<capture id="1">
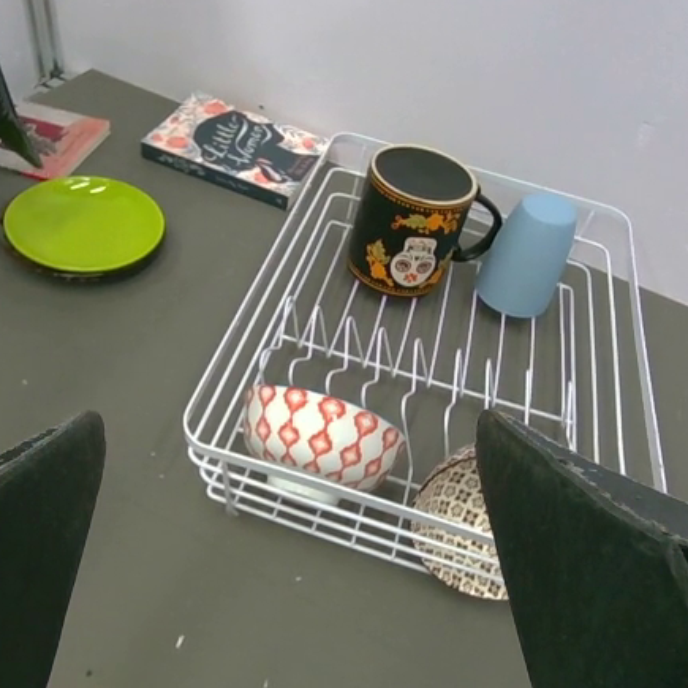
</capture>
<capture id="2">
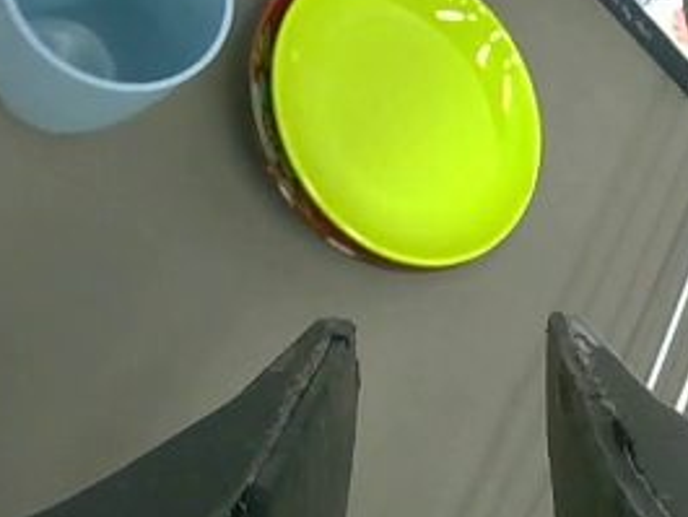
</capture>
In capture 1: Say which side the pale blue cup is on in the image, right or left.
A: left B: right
B
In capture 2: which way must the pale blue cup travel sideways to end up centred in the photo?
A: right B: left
A
